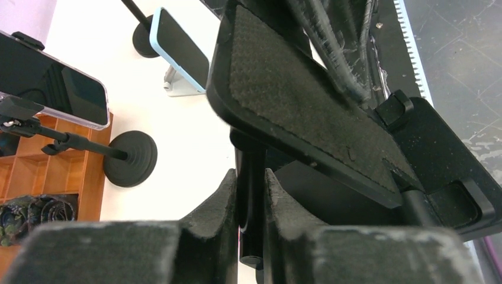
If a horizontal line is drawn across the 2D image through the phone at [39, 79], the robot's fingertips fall below it.
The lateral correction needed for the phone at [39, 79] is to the left.
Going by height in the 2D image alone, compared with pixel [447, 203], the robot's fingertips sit higher.
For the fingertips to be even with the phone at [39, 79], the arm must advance 14.2 cm.
